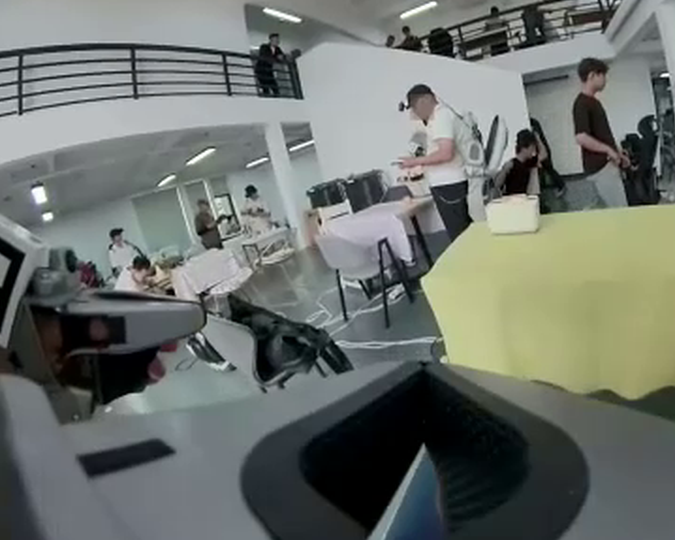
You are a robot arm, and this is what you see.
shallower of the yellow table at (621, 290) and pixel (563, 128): the yellow table at (621, 290)
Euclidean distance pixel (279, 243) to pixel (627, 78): 7.73 m
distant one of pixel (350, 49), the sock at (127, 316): not in frame
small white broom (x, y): not in frame
